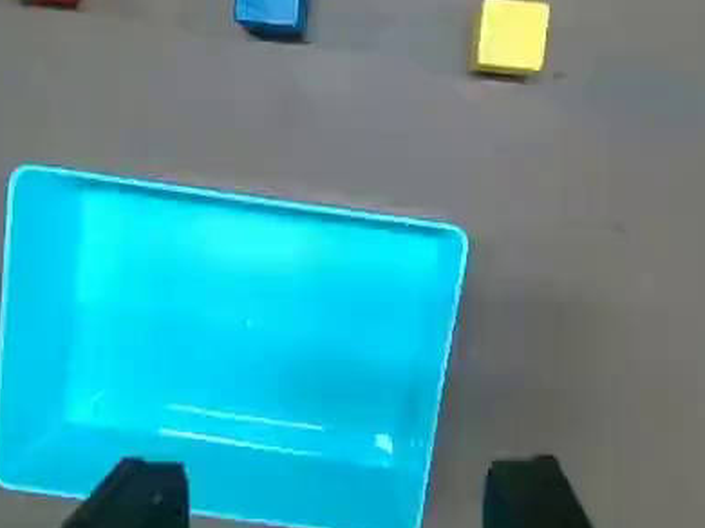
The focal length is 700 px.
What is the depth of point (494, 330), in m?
0.599
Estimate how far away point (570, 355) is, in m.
0.603
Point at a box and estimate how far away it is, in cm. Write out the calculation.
Location: (226, 503)
Edges: (196, 513), (241, 196)
Span in the image = √((241 - 196)² + (513 - 196)²) = 320 px
Physical span ≈ 25.0 cm
Depth = focal length × physical span / span in the image = 700 × 25.0 / 320 = 54.7 cm
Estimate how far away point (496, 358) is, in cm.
60.3
